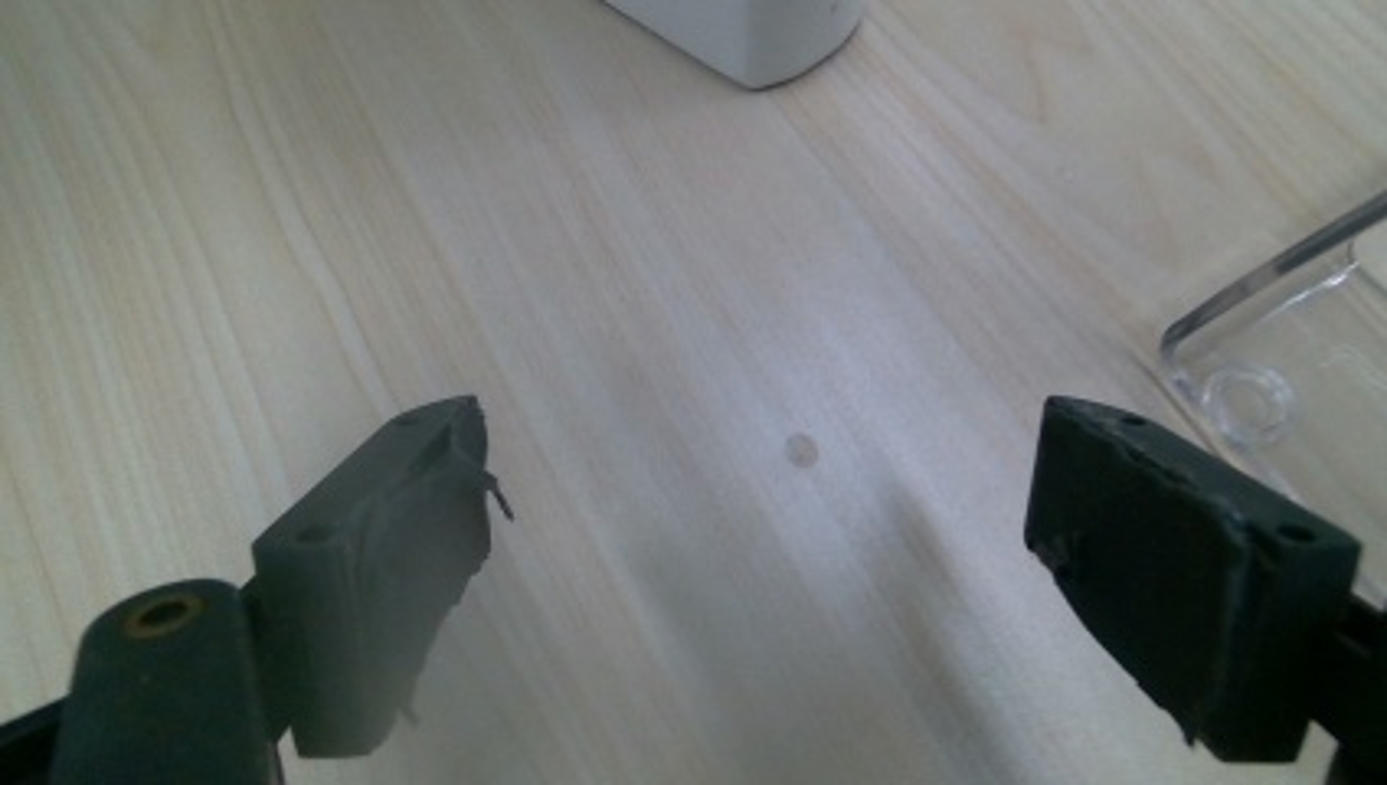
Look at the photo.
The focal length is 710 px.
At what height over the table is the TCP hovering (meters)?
0.024 m
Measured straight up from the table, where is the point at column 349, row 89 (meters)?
0.000 m
